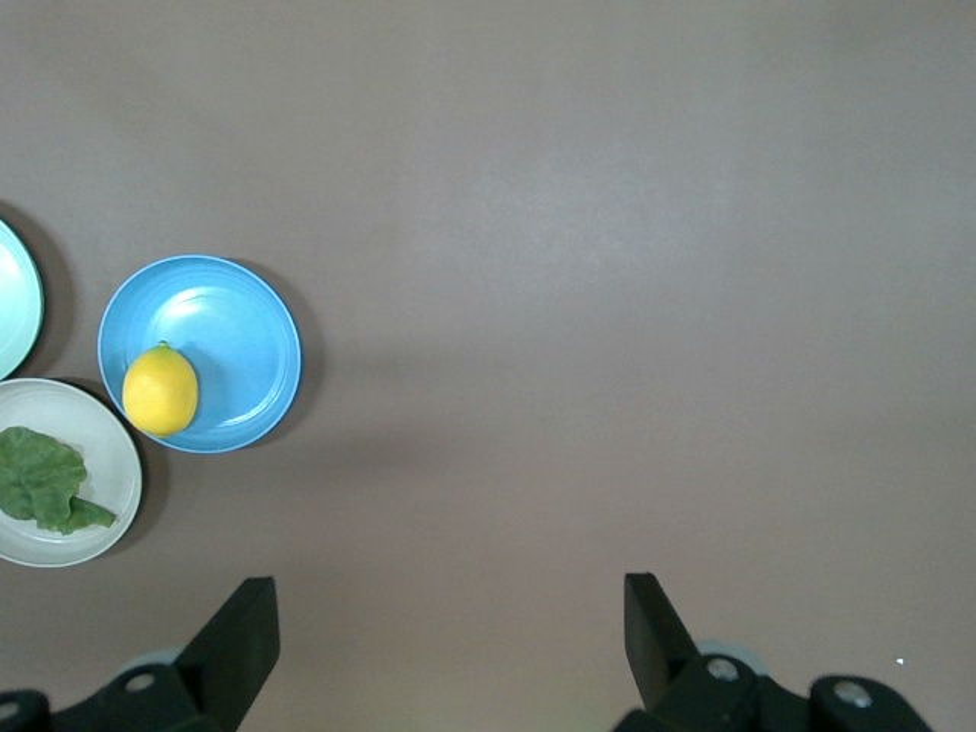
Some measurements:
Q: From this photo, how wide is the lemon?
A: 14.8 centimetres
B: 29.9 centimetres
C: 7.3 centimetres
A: C
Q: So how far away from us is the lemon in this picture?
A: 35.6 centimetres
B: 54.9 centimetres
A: B
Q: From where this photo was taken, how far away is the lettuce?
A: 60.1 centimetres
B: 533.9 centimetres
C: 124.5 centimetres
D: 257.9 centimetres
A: A
